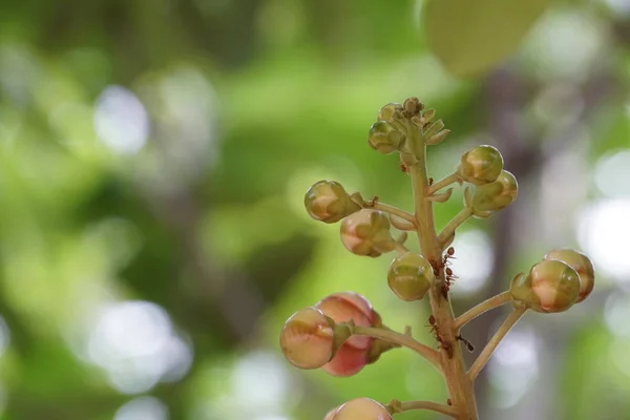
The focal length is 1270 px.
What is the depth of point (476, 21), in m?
0.587
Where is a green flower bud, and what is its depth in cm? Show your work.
Position in the image: (547, 287)
Edge pixels: (509, 291), (579, 284)
Size in the image = sqrt((579 - 509)^2 + (291 - 284)^2) = 70 px
Physical size: about 2.3 cm
Distance from the camera = focal length * physical size / size in the image = 1270 * 2.3 / 70 = 41.7 cm
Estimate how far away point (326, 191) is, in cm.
45.0
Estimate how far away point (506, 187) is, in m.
0.450
